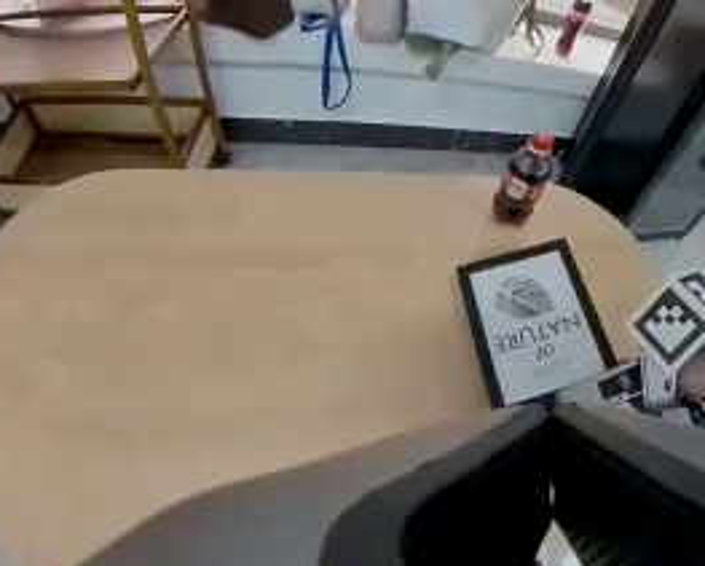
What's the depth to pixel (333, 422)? 44.8 cm
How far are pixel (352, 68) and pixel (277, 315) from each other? 80.8 cm
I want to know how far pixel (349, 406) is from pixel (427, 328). 12.5 cm
